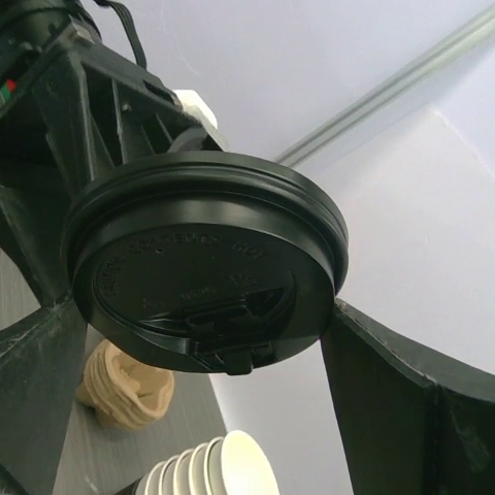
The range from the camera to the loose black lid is 11.3 centimetres.
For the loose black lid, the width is 8.0 centimetres.
